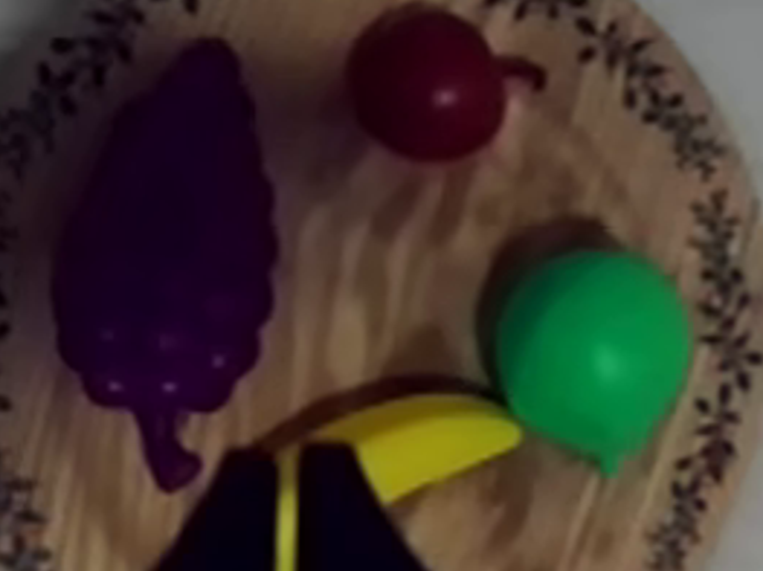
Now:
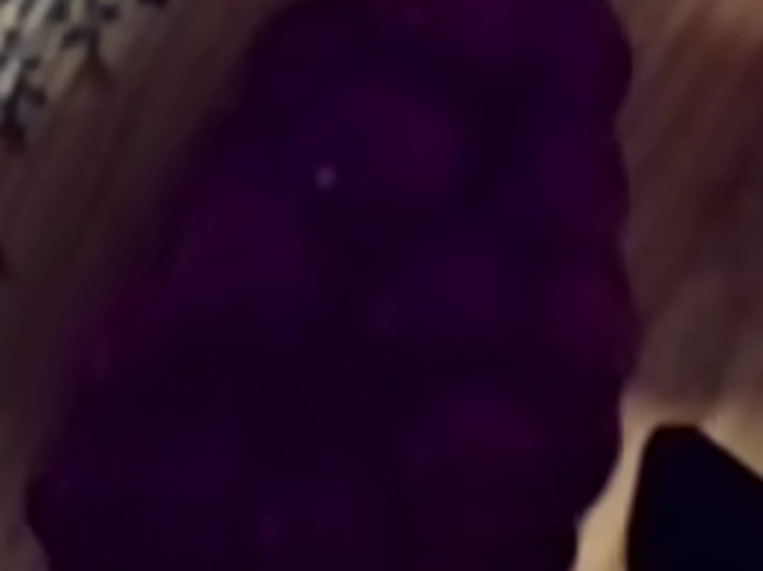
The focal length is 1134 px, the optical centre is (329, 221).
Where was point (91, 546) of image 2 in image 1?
[82, 302]
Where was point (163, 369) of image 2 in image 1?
[102, 229]
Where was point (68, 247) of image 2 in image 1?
[45, 224]
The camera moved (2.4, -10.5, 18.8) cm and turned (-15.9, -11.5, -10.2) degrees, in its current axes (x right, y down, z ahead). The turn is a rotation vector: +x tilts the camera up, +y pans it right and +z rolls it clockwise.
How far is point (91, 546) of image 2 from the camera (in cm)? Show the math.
Same point in image 1: (82, 302)
Lens distortion: too large to triangulate
Depth ~ 11.7 cm
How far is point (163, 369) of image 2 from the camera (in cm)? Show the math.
Same point in image 1: (102, 229)
Lens distortion: small
With the camera's turn undone = (102, 229) rotated by (15.9, 11.5, 10.2) degrees = (359, -111)
Parallax in y = -111 - 369 = -480 px
Pixels from centre = -111 - 221 = -332 px
Depth = (focal length * move down - pixels from centre * move ahead) / parallax = (1134 * (-10.5) - (-332) * 18.8) / (-480) = (-11907 - (-6241.6)) / (-480) = -5665.4 / (-480) = 11.8 cm
